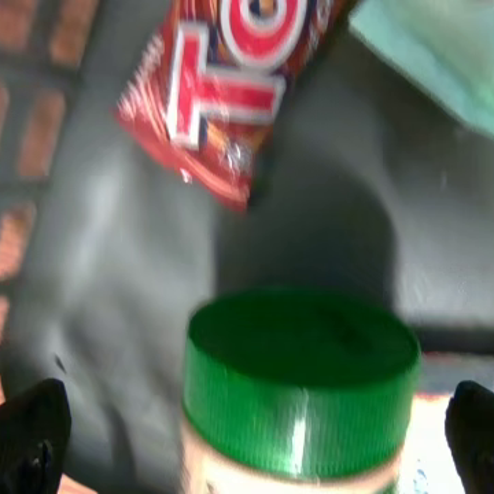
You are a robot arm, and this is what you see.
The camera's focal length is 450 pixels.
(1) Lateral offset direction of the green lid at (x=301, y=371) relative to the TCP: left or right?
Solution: Right.
